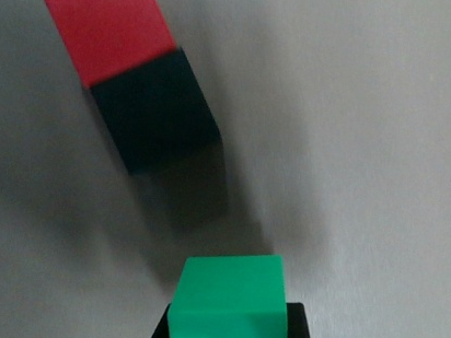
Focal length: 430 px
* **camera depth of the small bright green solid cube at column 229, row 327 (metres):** 0.124
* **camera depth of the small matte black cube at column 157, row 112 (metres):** 0.145
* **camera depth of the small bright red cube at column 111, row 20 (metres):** 0.136
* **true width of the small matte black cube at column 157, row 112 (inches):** 1.3
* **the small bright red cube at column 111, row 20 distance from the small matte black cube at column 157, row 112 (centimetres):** 3.3
